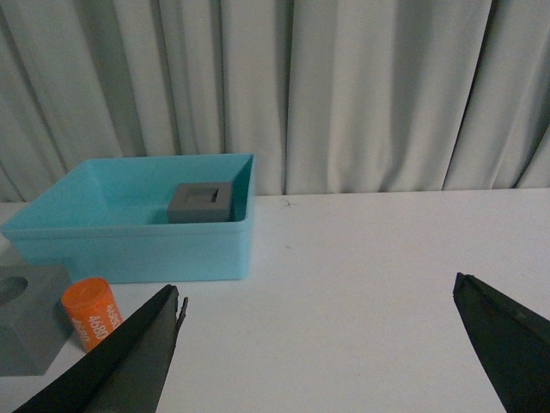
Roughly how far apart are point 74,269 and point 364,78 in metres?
0.54

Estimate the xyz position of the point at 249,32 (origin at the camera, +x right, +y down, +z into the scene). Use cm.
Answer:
(-4.0, -27.6, 52.7)

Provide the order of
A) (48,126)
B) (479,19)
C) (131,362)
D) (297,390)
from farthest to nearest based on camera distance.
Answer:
(48,126) > (479,19) > (297,390) > (131,362)

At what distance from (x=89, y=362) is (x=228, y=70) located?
1.807 ft

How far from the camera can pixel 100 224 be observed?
62.0 centimetres

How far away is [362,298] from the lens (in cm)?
45.6

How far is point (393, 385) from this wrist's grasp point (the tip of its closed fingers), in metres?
0.32

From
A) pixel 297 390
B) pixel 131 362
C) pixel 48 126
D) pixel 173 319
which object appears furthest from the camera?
pixel 48 126

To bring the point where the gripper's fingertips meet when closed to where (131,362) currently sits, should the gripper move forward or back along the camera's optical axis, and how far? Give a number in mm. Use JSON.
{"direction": "back", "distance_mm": 27}

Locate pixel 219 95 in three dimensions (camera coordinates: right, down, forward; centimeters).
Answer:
(-9.7, -20.0, 59.2)

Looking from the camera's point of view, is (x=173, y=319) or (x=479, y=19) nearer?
(x=173, y=319)

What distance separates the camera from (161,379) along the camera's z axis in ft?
0.29

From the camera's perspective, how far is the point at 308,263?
0.52 metres

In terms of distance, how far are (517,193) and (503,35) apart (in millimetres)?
314

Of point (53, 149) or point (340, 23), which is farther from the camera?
point (53, 149)

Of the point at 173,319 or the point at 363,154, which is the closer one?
the point at 173,319

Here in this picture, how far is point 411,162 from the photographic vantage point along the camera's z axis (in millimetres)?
662

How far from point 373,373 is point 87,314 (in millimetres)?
305

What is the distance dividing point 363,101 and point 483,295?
0.56 m

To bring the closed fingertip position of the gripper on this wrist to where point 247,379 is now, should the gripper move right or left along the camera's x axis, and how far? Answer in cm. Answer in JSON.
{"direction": "left", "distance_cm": 3.7}

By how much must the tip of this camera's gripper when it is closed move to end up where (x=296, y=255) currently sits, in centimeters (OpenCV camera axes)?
(2.4, 4.7, 43.7)

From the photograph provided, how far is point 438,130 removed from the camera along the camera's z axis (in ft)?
2.03

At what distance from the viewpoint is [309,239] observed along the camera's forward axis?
56.9cm

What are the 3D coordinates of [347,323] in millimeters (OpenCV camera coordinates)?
(89, 139, 421)

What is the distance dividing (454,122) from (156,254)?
0.54 meters

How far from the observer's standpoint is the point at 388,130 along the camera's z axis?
0.64 metres

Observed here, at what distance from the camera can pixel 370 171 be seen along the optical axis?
67.8 cm
